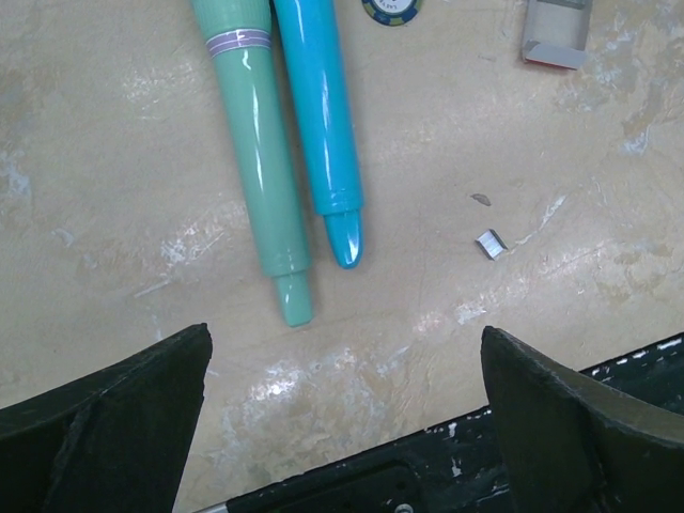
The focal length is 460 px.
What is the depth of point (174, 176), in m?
0.30
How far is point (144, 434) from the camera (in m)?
0.10
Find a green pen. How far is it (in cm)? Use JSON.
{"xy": [274, 207], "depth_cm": 27.2}
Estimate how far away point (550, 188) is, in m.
0.31
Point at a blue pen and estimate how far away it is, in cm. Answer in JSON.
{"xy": [308, 27], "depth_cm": 25.7}
